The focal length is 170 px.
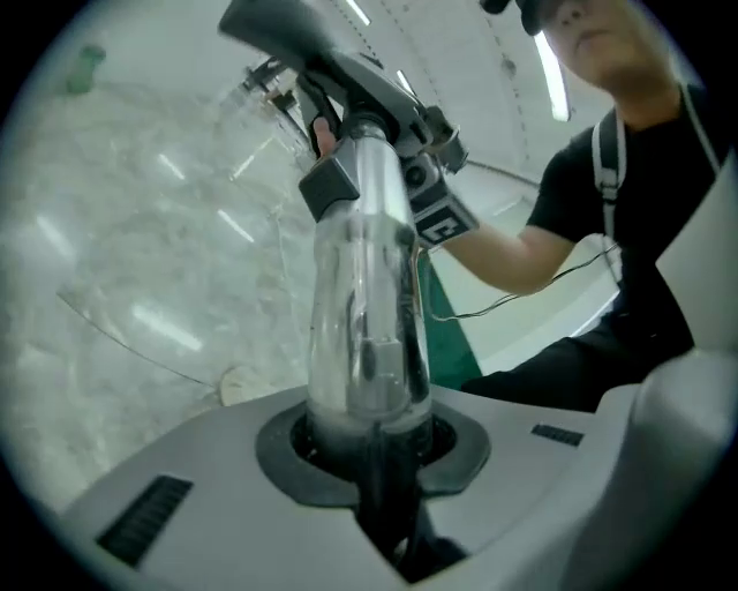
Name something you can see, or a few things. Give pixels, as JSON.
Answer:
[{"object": "nozzle", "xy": [306, 47]}, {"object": "wand", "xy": [363, 301]}]

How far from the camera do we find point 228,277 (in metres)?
0.445

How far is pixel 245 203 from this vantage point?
63.9 cm

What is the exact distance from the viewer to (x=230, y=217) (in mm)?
532
